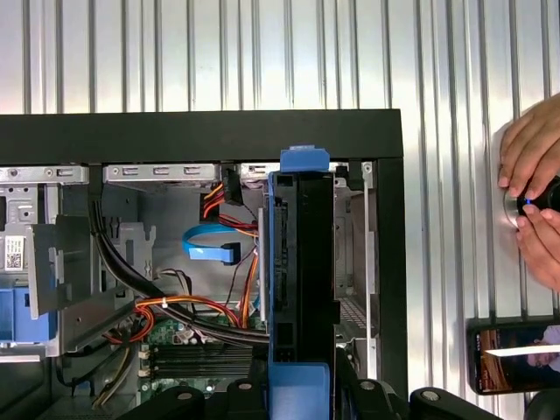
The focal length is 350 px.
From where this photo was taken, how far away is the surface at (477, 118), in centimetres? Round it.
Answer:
Approx. 42 cm
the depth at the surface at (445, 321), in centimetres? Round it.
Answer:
Approx. 42 cm
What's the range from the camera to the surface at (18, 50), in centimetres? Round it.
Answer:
Approx. 42 cm
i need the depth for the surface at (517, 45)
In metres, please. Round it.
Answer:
Approx. 0.43 m
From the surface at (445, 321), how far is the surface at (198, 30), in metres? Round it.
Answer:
Approx. 0.47 m
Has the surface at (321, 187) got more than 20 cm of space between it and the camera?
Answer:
No
